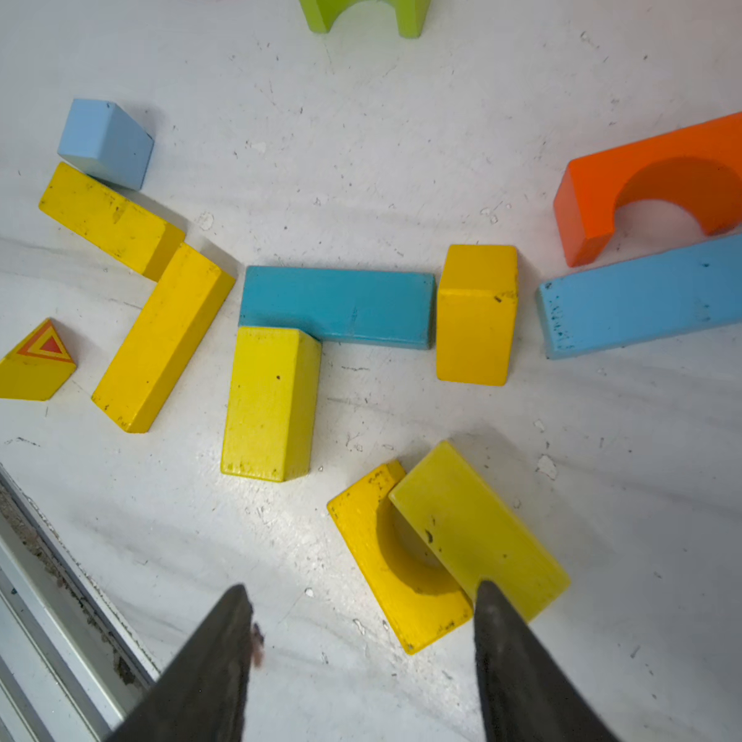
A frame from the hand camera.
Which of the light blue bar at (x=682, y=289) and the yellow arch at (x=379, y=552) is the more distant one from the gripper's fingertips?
the light blue bar

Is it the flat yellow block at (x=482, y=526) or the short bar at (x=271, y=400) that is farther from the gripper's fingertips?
the short bar

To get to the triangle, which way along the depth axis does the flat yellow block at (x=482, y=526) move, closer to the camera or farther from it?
farther

